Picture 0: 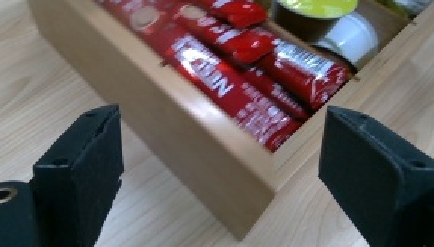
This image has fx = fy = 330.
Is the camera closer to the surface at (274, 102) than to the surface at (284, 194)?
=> yes
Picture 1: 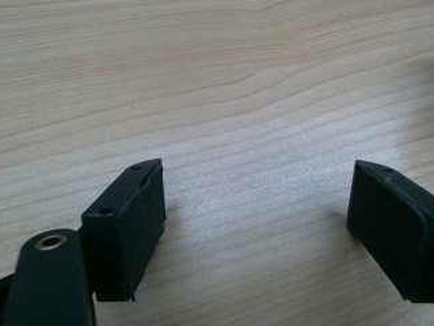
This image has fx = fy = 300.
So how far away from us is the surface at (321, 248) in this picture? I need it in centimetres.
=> It's roughly 10.0 cm from the lens.
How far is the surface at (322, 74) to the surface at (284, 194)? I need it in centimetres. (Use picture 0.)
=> I'd say 8.2 cm.
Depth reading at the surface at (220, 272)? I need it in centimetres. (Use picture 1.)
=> The camera is 9.8 cm from the surface at (220, 272).
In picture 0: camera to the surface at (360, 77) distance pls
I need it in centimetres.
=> Roughly 17.2 cm.
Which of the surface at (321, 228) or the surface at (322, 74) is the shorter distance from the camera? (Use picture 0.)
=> Looks like the surface at (322, 74).
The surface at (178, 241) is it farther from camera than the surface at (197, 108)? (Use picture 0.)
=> yes
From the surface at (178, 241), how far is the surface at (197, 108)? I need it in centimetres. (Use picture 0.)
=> Roughly 8.5 cm.
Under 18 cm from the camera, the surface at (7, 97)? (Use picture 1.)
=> yes
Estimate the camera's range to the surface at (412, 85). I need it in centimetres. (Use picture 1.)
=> The depth is 13.6 cm.
